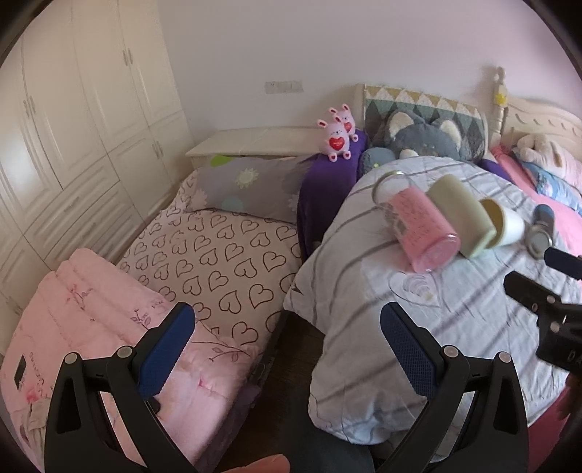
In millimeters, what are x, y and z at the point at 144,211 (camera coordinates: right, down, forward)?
(-1098, -215, 1494)

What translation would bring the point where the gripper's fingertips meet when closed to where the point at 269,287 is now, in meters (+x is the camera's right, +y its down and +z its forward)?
(-0.056, 0.131, 0.626)

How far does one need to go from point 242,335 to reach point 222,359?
188mm

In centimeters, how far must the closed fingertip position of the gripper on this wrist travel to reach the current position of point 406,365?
7.9

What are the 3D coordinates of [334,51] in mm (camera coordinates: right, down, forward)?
(269, -1048, 902)

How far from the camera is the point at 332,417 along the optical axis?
222mm

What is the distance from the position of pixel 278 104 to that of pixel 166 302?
51.97 inches

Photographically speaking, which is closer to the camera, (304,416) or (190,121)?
(304,416)

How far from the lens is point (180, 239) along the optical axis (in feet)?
3.30

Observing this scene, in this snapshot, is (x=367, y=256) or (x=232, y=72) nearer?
(x=367, y=256)

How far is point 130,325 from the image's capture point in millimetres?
460

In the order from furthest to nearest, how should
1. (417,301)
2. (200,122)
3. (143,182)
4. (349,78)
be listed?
(200,122), (143,182), (349,78), (417,301)

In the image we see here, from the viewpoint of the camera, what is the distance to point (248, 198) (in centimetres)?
101.7

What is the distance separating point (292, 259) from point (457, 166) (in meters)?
0.63

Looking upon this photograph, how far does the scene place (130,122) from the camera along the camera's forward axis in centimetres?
114.7

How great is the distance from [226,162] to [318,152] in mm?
494

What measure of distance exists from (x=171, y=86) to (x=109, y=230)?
1.24 meters

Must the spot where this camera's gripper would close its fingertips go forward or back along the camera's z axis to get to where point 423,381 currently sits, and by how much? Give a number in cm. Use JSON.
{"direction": "back", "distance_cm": 7.1}

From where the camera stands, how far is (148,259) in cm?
94.5

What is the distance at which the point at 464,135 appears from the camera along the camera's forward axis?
73.9 centimetres

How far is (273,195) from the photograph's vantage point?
0.97m

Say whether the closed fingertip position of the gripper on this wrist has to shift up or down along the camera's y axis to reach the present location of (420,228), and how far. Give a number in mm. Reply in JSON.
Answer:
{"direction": "up", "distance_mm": 47}

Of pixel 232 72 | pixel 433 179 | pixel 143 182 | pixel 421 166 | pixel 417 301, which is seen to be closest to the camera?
pixel 417 301

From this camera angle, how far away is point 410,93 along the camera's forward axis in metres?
0.83

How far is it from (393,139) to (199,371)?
3.591 feet

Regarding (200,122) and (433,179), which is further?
(200,122)

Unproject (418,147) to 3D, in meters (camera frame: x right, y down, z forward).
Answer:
(0.570, -0.398, 0.787)
